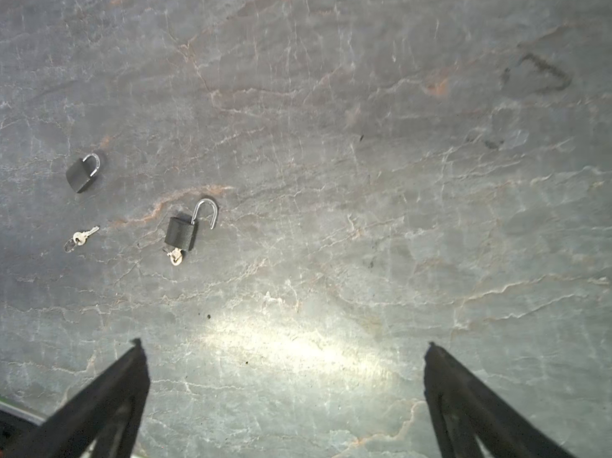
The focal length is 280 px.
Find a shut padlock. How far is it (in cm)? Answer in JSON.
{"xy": [82, 174], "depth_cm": 35.5}
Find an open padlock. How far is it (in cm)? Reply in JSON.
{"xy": [183, 230], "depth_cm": 31.0}
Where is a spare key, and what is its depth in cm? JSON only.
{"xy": [81, 235], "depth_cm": 36.0}
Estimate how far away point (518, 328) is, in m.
0.234
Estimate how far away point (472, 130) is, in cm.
24.9
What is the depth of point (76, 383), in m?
0.357
